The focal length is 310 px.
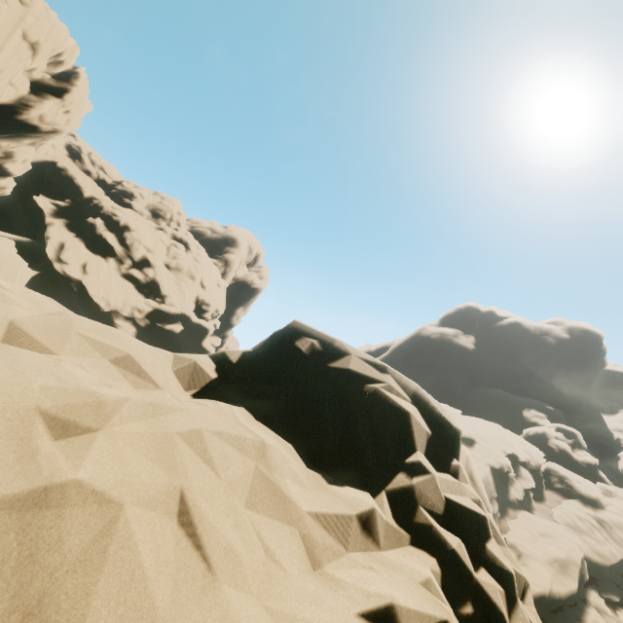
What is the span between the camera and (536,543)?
83.5 ft

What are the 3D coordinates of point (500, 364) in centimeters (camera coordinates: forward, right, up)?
(6781, 4122, -1155)

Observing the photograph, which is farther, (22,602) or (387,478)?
(387,478)

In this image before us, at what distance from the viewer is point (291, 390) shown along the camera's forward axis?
4.59 meters

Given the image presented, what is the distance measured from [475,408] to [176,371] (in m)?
64.3

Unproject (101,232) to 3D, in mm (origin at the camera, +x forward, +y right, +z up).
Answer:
(39281, -26453, 10004)

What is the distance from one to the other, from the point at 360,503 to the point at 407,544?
773mm

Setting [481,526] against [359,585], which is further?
[481,526]

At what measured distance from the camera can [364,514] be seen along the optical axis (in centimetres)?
326

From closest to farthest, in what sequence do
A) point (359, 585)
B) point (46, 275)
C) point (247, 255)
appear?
1. point (359, 585)
2. point (46, 275)
3. point (247, 255)

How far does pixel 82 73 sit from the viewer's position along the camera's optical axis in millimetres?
32750

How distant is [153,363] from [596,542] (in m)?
42.7

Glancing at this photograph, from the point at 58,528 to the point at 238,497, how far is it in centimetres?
131

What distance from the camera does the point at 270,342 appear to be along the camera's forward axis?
512 cm

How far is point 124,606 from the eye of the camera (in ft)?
5.16

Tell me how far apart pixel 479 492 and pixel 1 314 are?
7.27m

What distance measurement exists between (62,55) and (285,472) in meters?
43.3

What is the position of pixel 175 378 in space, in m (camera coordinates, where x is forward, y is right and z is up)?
(4.05, -1.77, -0.87)

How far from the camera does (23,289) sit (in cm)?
366

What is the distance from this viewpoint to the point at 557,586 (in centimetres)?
2253

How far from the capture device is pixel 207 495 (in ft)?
7.62

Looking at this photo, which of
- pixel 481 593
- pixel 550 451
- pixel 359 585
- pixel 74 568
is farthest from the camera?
pixel 550 451

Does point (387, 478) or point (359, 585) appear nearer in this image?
point (359, 585)
